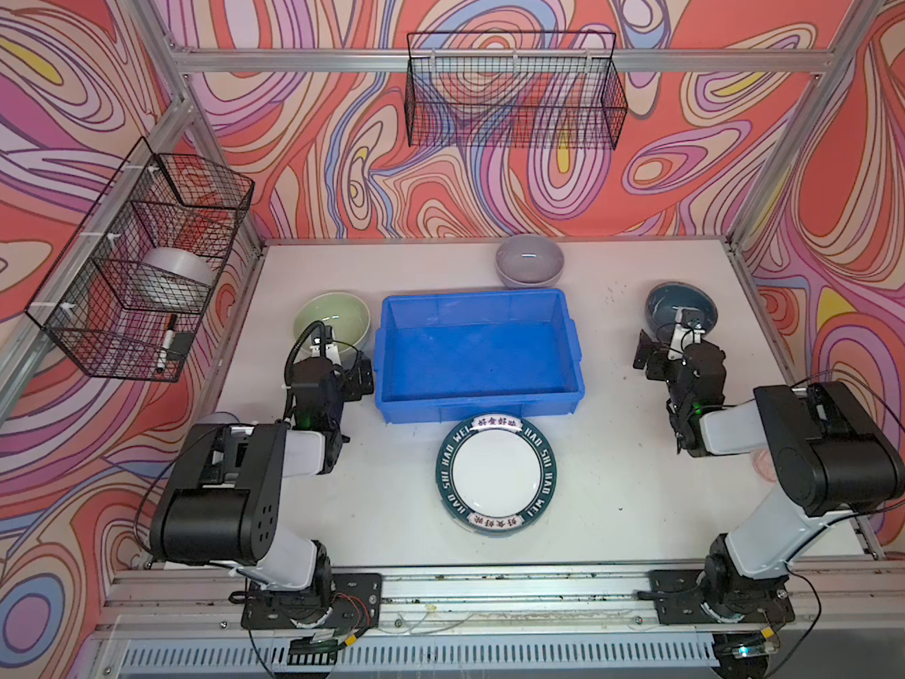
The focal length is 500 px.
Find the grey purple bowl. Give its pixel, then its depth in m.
(531, 260), 1.158 m
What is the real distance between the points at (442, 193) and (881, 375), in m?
0.905
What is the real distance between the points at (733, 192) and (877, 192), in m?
0.367
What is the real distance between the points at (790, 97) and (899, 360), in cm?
54.3
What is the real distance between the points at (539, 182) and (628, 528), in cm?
73.6
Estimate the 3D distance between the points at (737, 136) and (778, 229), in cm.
23.2
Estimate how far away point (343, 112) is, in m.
1.027
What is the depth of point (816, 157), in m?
1.017
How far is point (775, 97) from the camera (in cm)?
101.0
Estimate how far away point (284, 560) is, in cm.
57.5
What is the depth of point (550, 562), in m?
0.802
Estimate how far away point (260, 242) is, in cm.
125.0
